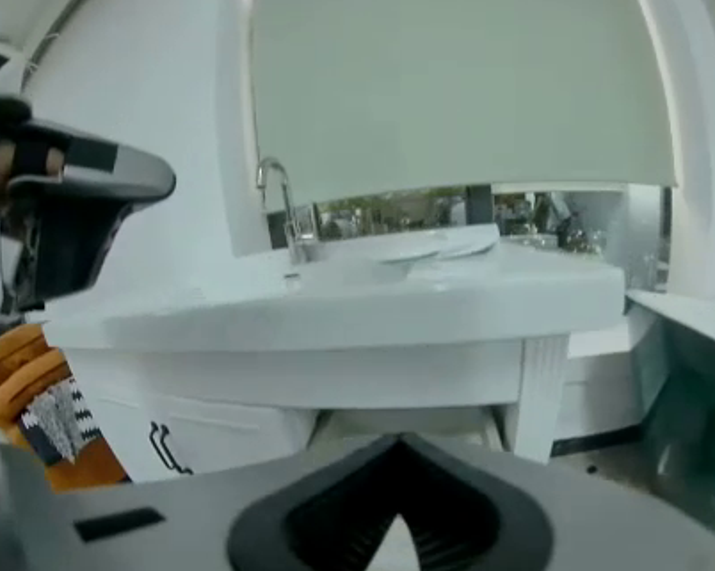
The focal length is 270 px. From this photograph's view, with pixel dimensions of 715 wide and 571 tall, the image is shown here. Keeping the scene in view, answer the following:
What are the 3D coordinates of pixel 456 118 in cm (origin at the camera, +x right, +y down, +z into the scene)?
(29.0, -52.9, 72.6)

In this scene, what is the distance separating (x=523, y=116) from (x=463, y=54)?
281 millimetres

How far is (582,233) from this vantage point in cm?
102.7

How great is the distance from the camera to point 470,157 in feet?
2.440

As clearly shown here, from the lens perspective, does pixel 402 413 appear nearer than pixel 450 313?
No

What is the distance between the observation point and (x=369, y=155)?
0.825 metres

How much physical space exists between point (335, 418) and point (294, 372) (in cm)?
14.3

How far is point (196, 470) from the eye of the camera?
0.411m

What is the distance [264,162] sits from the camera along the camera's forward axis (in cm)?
55.8

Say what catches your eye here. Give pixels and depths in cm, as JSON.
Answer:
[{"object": "vanity", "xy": [349, 319], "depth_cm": 22.9}]

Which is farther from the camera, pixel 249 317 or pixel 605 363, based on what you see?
pixel 605 363

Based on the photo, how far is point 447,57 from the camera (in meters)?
0.683

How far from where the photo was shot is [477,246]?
20.45 inches

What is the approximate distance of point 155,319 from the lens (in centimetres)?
29.0

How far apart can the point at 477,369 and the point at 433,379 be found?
0.153 ft

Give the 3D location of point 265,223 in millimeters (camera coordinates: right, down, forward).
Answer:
(-348, -235, 1001)

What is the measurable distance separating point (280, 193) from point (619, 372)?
4.301ft

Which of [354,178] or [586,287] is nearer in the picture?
[586,287]
